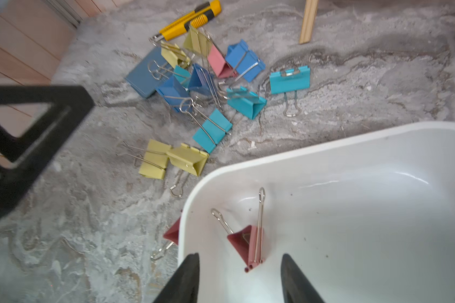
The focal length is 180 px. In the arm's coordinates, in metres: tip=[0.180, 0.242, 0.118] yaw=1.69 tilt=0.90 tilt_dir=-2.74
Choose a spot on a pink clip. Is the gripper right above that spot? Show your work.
Pink clip: at (248, 244)
Going straight down, the gripper lands at: (275, 252)
Offset right in the image ≈ -0.017 m
Offset up in the image ≈ 0.007 m
Image right, in the arm's axes = (cos(yaw), sin(yaw)) = (cos(1.69), sin(1.69)) = (-0.119, 0.993)
Image up, in the arm's axes = (-sin(yaw), cos(yaw)) = (-0.993, -0.119)
Move = offset right * image right + offset up * image up = -0.017 * (-0.119, 0.993) + 0.007 * (-0.993, -0.119) = (-0.005, -0.018) m
Target = tip + move = (0.180, 0.242) + (-0.005, -0.018) = (0.175, 0.224) m
Distance to move = sqrt((-0.005)^2 + (-0.018)^2) = 0.019 m
Lined up (within 0.02 m)? 0.019 < 0.02, so yes
